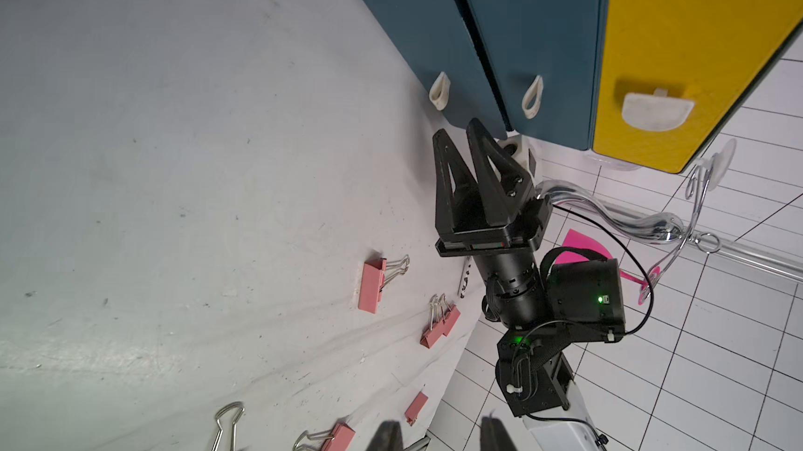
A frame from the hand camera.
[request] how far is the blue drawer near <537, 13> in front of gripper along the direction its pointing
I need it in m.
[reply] 0.136 metres.
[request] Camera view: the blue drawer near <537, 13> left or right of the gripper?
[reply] Right.
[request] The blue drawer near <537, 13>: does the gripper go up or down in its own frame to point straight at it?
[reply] Up.
